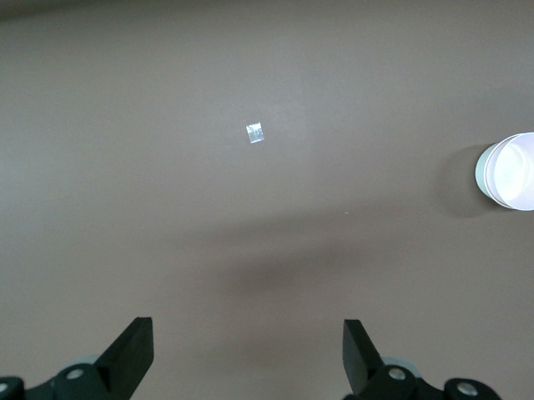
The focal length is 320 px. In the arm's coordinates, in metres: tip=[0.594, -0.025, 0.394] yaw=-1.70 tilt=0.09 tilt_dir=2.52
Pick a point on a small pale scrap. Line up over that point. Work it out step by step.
Small pale scrap: at (254, 131)
Spot straight below the gripper: (273, 201)
Offset right in the image ≈ -0.029 m
Offset up in the image ≈ 0.120 m
Image right, in the arm's axes = (cos(yaw), sin(yaw)) = (cos(-1.70), sin(-1.70)) = (-0.129, -0.992)
Image up, in the arm's axes = (-sin(yaw), cos(yaw)) = (0.992, -0.129)
Move = offset right × image right + offset up × image up = -0.029 × (-0.129, -0.992) + 0.120 × (0.992, -0.129) = (0.123, 0.013) m
Target = tip + move = (0.594, -0.025) + (0.123, 0.013) = (0.717, -0.012) m
Length of the move = √(0.123² + 0.013²) = 0.124 m
Lined up to begin with (within 0.02 m)? 0.124 ≥ 0.02, so no
